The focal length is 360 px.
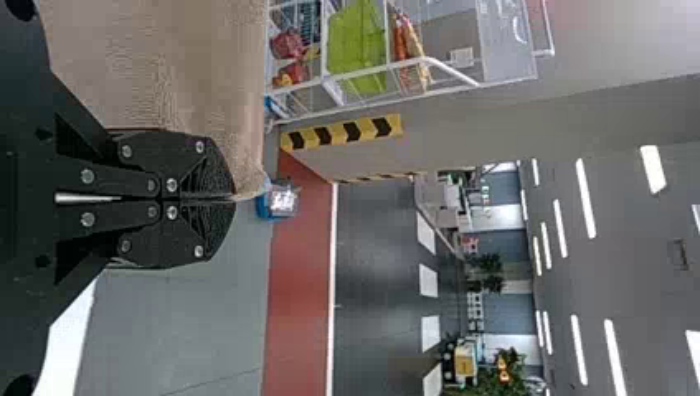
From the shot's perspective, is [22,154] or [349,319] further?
[349,319]

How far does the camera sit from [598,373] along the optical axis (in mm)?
5665

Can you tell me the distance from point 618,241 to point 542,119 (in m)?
3.379

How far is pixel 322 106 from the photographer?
2073 millimetres

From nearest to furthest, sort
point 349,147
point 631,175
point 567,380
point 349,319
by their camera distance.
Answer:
point 349,147, point 349,319, point 631,175, point 567,380

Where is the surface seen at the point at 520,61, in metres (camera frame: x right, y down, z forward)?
(0.670, -0.546, 1.442)

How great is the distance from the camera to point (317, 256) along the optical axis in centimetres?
267.6

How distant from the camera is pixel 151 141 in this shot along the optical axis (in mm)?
154

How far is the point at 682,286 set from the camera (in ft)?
9.803

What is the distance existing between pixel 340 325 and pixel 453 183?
249.70 inches

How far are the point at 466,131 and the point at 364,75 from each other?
0.957 m

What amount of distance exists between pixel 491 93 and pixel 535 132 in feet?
1.480

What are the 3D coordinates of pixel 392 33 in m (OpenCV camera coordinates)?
(0.144, -0.639, 1.402)

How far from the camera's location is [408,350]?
5.046m

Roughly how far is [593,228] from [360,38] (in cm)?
536.4

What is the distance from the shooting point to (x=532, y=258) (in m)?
11.765

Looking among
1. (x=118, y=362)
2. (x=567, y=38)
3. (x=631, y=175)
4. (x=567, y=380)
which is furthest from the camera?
(x=567, y=380)

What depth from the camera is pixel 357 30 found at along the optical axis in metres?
1.444

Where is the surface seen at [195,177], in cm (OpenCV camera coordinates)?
(-8.2, -1.0, 18.4)

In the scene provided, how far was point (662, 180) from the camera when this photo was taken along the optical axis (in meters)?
3.121

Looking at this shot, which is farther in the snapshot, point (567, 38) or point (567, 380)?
point (567, 380)

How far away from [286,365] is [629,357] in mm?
4397

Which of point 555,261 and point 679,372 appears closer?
point 679,372
